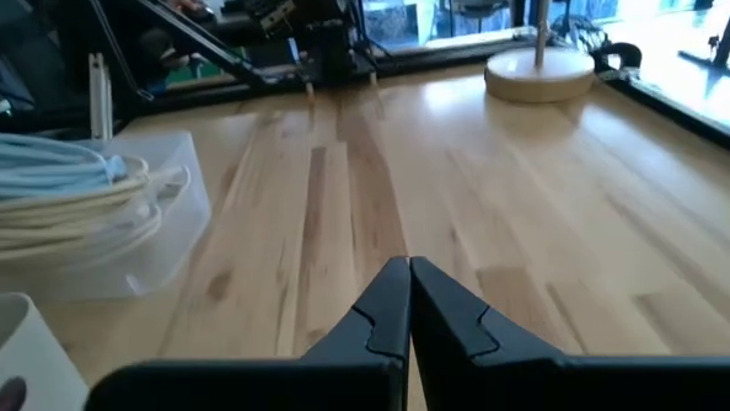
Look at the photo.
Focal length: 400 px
[request] Under 1.8 m from the camera, the surface at <713, 16>? (yes/no)
[reply] No
[request] From where this photo was taken, how far away is the surface at <76, 329>? (Unit: m) Round it. Use a full sentence.
[reply] The surface at <76, 329> has a depth from the camera of 0.31 m.
[request] What depth would a depth sensor at the camera report for the surface at <4, 145>? (Unit: m) Round it. Use a full sentence.
[reply] From where the picture was taken, the surface at <4, 145> is about 0.35 m away.
[request] Depth reading at the surface at <629, 225>? (Unit: m) Round it. Answer in a sentence.
[reply] The distance between the camera and the surface at <629, 225> comes out to 0.31 m.
[request] What's the as-the-crow-flies distance from the surface at <76, 329> to the surface at <4, 145>? (Unit: m) Round it. Use a full sentence.
[reply] The vector from the surface at <76, 329> to the surface at <4, 145> has a length of 0.18 m.
[request] Looking at this photo, what's the depth of the surface at <1, 154>? (Unit: m) Round it. Use a full sentence.
[reply] The camera sees the surface at <1, 154> at a depth of 0.35 m.
